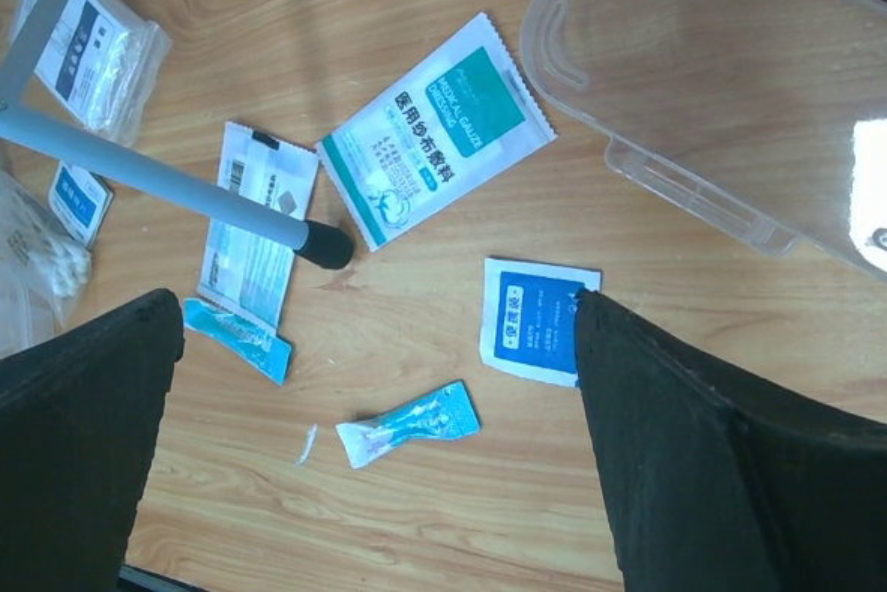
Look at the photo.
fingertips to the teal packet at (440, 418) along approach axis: 0.042 m
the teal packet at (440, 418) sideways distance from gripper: right by 0.027 m
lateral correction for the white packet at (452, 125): right
